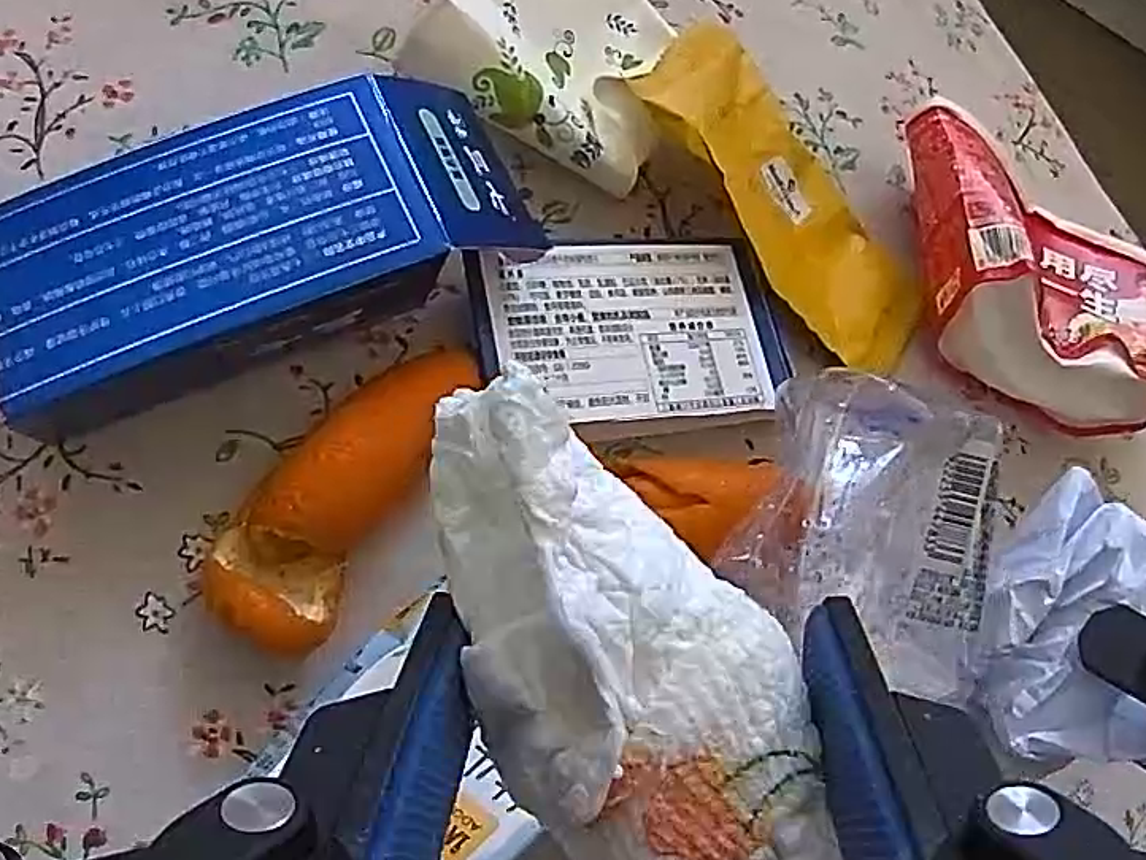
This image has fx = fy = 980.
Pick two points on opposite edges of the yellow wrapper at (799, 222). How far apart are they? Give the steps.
Physical size ≈ 13.0 cm
Opposite edges: (668, 47), (898, 355)
Apparent size = sqrt((898 - 668)^2 + (355 - 47)^2) = 384 px
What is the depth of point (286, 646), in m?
0.201
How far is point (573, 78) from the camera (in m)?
0.295
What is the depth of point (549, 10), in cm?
28.8
